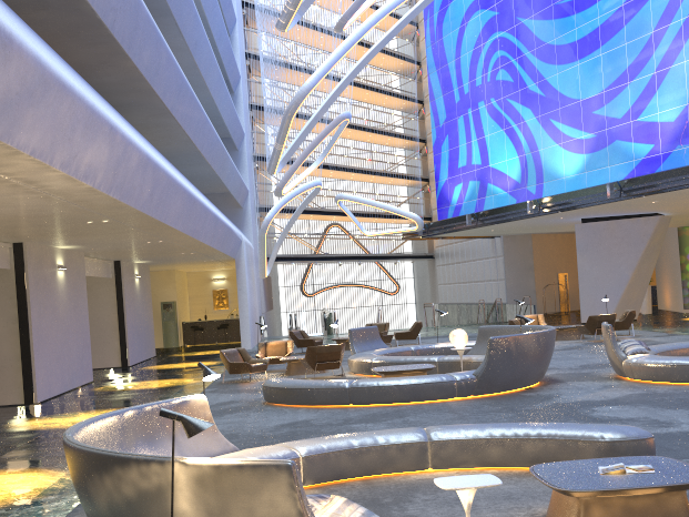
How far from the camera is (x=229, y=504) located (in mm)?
5474

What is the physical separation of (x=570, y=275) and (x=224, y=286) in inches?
764

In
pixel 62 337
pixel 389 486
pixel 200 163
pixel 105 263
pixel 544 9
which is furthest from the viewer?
pixel 544 9

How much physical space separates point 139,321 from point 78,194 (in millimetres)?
21051

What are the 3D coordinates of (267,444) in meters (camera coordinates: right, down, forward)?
(-0.99, 2.40, 12.56)

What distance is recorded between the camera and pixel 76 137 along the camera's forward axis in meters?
11.0

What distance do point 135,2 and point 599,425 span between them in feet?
32.6

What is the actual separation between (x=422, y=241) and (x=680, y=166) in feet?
121

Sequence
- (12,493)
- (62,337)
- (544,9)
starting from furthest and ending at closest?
(544,9)
(62,337)
(12,493)

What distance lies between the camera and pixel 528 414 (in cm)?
1372

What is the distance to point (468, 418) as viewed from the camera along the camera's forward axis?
13.7 meters

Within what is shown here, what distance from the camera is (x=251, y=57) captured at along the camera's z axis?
164 feet

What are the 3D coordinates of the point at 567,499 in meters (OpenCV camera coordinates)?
(1.64, 1.78, 7.21)

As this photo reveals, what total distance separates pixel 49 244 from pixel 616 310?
23.2 meters

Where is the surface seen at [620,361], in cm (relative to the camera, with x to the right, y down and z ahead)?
(482, 180, 1723)

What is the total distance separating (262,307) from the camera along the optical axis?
47429mm

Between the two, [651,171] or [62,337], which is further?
[651,171]

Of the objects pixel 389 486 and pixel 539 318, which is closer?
pixel 389 486

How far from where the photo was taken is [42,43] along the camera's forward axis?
10.6m

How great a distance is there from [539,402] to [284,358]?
9683 millimetres

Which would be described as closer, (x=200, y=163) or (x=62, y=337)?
(x=62, y=337)

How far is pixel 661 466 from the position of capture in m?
7.48

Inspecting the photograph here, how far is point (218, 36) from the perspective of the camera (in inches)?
1393
